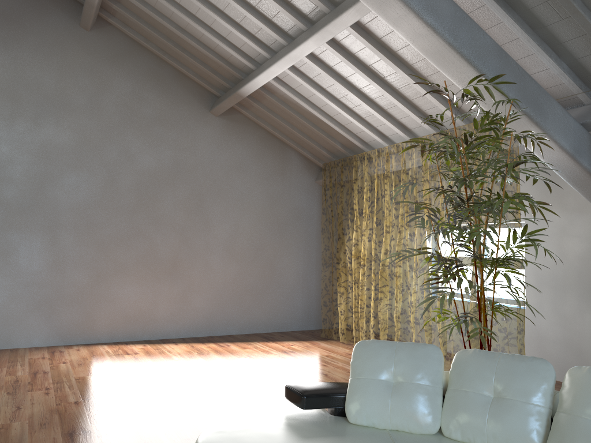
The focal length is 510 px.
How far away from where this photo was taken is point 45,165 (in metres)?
6.45

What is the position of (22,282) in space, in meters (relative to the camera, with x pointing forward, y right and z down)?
(6.27, -3.34, 0.75)

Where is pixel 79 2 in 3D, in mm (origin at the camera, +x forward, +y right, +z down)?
(6518, -2745, -2797)

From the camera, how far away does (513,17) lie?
12.6 ft

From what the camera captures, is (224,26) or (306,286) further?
(306,286)

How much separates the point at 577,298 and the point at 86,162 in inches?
233

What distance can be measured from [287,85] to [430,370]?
14.9 ft

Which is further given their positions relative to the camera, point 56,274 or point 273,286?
point 273,286

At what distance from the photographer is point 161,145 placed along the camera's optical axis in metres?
7.12

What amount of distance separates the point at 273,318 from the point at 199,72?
12.3 feet

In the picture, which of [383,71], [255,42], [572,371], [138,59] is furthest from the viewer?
[138,59]

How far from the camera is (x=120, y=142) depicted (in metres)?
6.88

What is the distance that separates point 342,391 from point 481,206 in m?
1.48

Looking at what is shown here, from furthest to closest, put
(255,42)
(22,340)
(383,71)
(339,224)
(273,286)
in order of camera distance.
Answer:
(339,224) → (273,286) → (22,340) → (255,42) → (383,71)

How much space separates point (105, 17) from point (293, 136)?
2980 millimetres

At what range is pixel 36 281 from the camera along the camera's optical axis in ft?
20.8

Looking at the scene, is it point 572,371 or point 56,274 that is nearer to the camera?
point 572,371

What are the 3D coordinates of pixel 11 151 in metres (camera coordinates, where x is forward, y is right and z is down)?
(6.28, -3.48, -0.85)

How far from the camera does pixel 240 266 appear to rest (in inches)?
299

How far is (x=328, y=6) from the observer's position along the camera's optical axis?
461 cm

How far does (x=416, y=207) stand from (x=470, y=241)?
458 mm

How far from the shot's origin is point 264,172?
25.7 ft

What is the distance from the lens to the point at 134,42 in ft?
23.0
